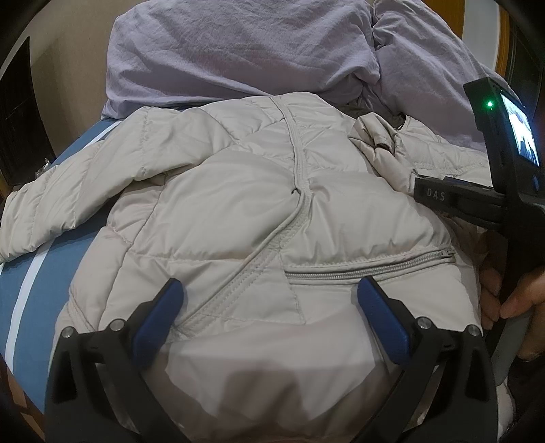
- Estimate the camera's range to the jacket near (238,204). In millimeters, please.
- 132 millimeters
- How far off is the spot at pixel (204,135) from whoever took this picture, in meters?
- 0.185 meters
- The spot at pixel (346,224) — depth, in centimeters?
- 11.7 centimeters
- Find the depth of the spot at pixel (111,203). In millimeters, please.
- 141 millimeters
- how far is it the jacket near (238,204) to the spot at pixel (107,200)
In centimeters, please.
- 11.6 centimeters
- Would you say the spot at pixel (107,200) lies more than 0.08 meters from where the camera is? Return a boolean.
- True
